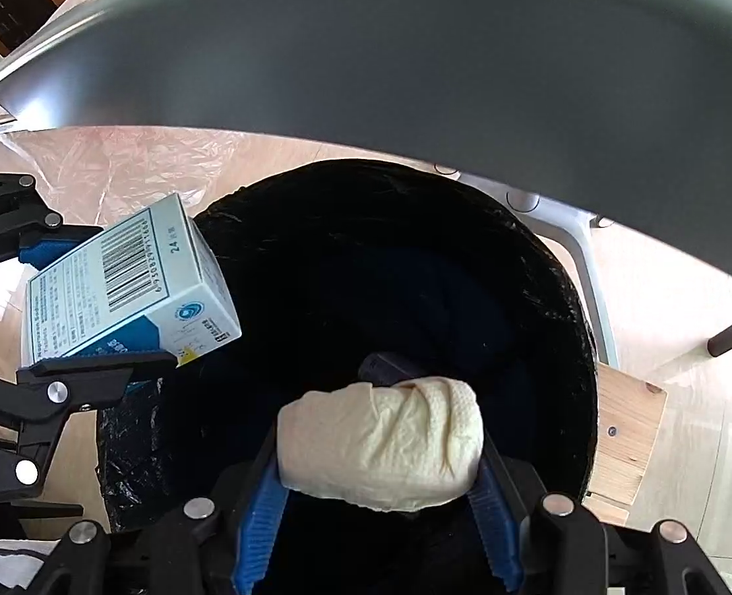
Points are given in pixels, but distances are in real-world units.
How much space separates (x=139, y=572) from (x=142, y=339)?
0.070 m

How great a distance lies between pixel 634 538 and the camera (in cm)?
6.0

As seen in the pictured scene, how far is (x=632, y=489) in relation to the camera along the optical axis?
0.362m

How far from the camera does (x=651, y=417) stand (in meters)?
0.388

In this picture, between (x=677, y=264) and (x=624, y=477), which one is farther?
(x=677, y=264)

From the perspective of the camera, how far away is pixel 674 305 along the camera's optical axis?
0.903 m

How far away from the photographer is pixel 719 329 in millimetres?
847

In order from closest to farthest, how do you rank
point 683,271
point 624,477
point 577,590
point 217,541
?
point 577,590
point 217,541
point 624,477
point 683,271

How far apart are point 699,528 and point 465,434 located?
117.2 centimetres

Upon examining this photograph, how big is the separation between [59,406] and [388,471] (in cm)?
8.4

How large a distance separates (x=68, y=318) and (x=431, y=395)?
0.109m

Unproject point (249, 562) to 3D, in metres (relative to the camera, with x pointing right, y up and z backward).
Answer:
(-0.023, -0.051, -0.065)

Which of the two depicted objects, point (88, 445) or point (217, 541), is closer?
point (217, 541)

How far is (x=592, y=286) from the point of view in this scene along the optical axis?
856mm

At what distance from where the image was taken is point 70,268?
0.358 ft

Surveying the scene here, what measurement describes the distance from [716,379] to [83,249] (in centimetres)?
129.0

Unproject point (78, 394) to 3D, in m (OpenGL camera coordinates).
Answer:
(-0.076, -0.023, -0.086)

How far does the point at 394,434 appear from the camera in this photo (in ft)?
0.305

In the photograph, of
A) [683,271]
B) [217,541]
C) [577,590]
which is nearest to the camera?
[577,590]

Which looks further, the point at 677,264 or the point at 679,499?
the point at 677,264

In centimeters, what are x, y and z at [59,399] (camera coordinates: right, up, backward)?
(-7.7, -2.3, -7.8)

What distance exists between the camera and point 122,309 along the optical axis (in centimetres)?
10.2
